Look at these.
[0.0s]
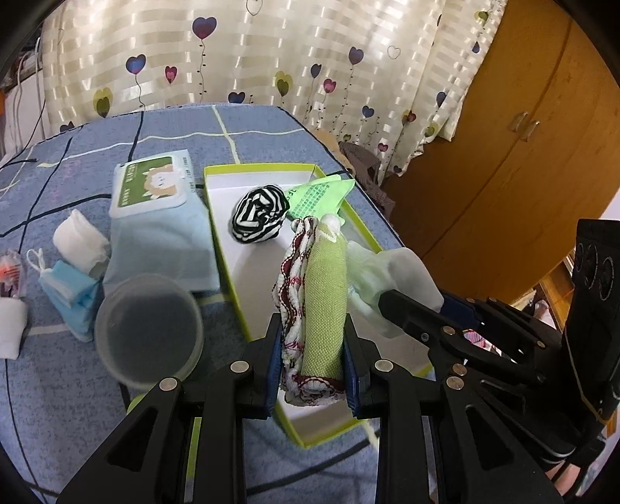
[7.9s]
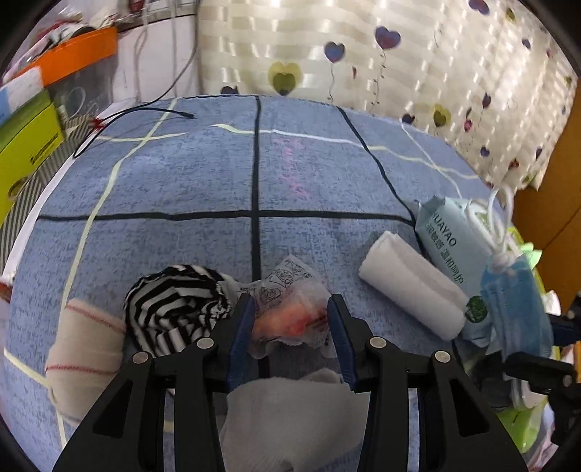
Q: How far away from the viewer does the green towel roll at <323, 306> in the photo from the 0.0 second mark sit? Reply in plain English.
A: The z-distance from the camera to the green towel roll at <323, 306> in the photo from the 0.0 second mark is 10.6 cm.
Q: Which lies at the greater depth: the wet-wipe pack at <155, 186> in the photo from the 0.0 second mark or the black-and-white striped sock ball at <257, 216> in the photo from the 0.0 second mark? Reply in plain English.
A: Of the pair the wet-wipe pack at <155, 186> in the photo from the 0.0 second mark and the black-and-white striped sock ball at <257, 216> in the photo from the 0.0 second mark, the one farther out is the black-and-white striped sock ball.
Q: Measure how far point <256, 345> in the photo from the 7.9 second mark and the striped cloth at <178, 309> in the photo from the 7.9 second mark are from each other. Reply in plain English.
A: Point <256, 345> in the photo from the 7.9 second mark and the striped cloth at <178, 309> in the photo from the 7.9 second mark are 5.0 cm apart.
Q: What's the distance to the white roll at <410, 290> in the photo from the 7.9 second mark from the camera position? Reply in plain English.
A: Judging by eye, the white roll at <410, 290> in the photo from the 7.9 second mark is 14.7 cm from the camera.
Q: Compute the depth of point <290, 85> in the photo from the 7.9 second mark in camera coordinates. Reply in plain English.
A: Seen from the camera, point <290, 85> in the photo from the 7.9 second mark lies at a depth of 36.2 cm.
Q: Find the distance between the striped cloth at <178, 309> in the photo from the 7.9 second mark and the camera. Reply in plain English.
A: The striped cloth at <178, 309> in the photo from the 7.9 second mark has a depth from the camera of 11.5 cm.
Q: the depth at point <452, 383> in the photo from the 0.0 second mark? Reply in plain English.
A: The camera depth at point <452, 383> in the photo from the 0.0 second mark is 6.3 cm.
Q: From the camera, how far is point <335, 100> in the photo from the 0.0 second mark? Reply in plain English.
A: The depth of point <335, 100> in the photo from the 0.0 second mark is 66.2 cm.
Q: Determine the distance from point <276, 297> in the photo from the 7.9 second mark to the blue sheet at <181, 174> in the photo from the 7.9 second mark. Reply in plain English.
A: The vector from point <276, 297> in the photo from the 7.9 second mark to the blue sheet at <181, 174> in the photo from the 7.9 second mark has a length of 16.1 cm.
